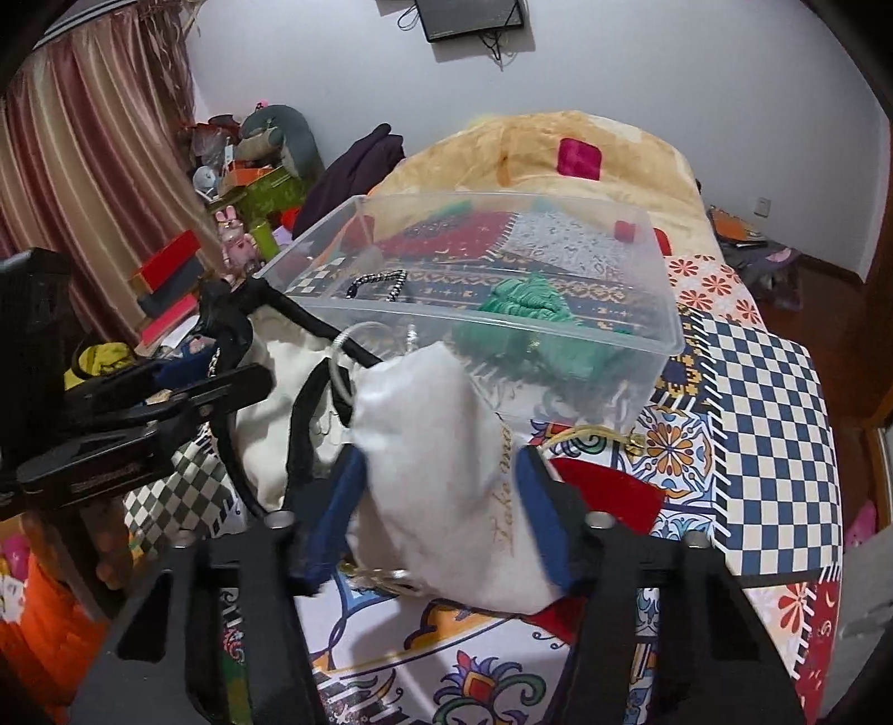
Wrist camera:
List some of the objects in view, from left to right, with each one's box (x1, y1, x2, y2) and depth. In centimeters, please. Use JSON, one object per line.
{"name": "red box", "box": [131, 230, 200, 296], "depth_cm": 83.6}
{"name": "red box", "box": [141, 294, 198, 346], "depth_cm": 81.0}
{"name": "pink rabbit toy", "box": [215, 206, 261, 277], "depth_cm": 99.2}
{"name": "clear plastic box", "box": [262, 192, 684, 435], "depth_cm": 20.0}
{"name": "dark purple jacket", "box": [292, 124, 405, 239], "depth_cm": 77.7}
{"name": "black beaded bracelet", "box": [345, 270, 407, 302], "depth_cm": 31.0}
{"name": "yellow blanket", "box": [374, 111, 721, 258], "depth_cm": 51.5}

